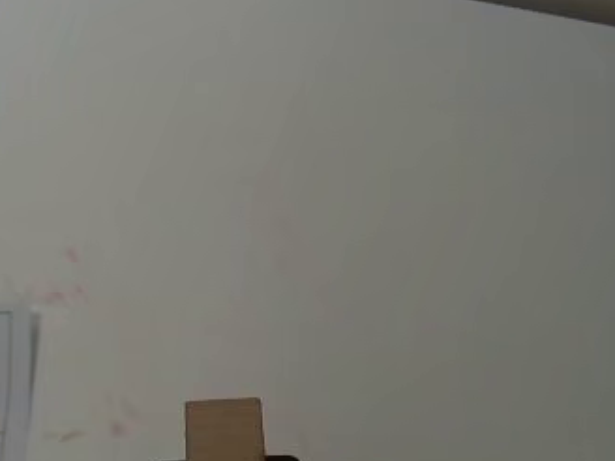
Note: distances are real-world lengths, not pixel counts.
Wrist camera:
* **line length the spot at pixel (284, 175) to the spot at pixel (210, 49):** 6.3 centimetres
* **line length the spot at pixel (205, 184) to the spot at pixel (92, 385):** 8.6 centimetres
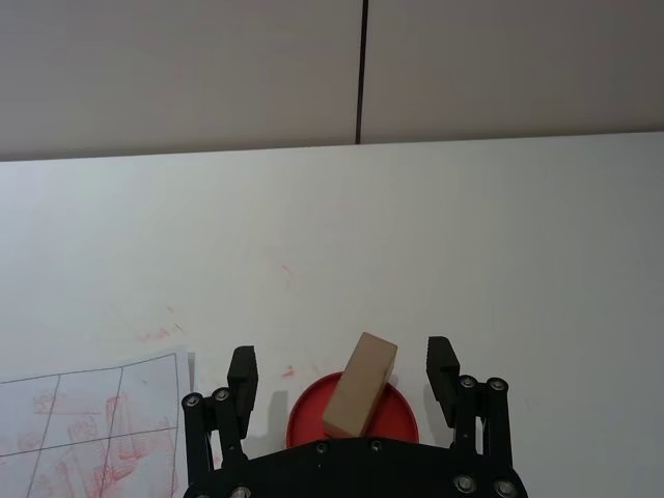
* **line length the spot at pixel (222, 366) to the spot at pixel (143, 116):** 22.0 centimetres
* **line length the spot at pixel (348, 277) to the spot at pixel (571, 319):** 15.0 centimetres
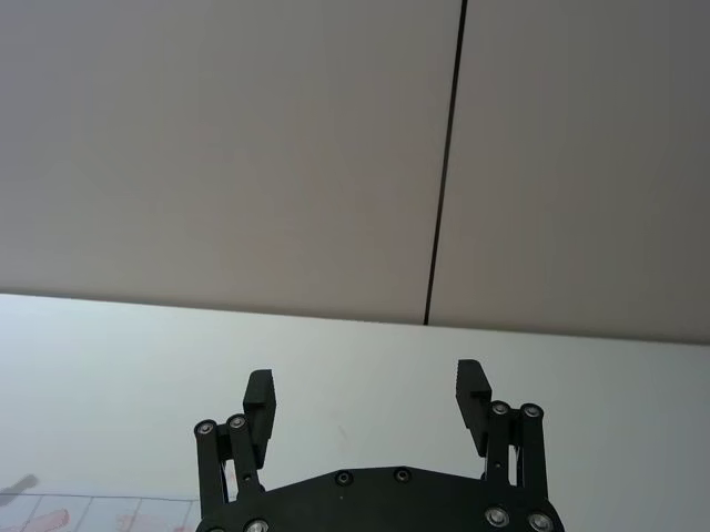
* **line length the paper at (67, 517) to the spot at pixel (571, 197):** 44.0 centimetres
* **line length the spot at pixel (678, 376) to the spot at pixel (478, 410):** 34.5 centimetres
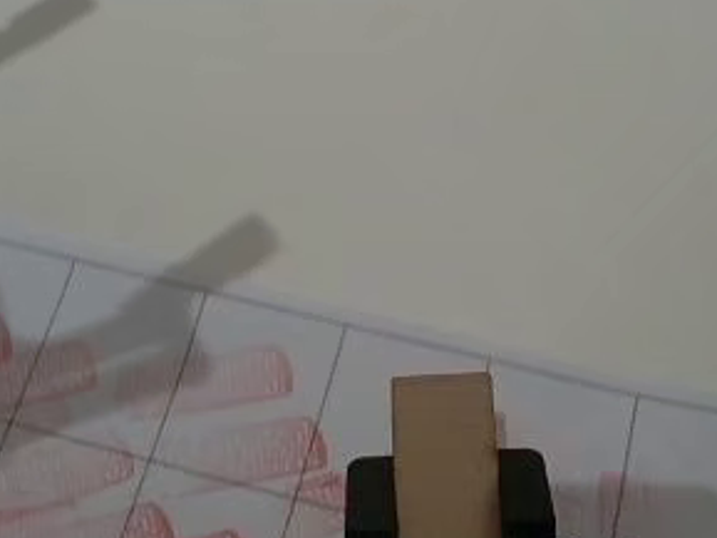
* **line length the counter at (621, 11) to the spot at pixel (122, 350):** 14.8 centimetres
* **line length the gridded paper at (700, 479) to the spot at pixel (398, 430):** 8.1 centimetres
